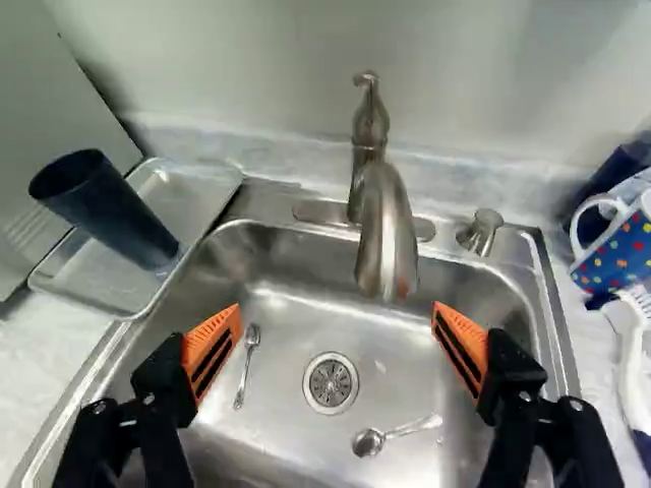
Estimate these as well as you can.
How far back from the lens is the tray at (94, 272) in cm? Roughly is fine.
40 cm
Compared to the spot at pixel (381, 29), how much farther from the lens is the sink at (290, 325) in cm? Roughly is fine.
24 cm
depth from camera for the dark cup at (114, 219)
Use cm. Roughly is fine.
31 cm
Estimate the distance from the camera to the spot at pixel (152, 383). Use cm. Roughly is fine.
10 cm
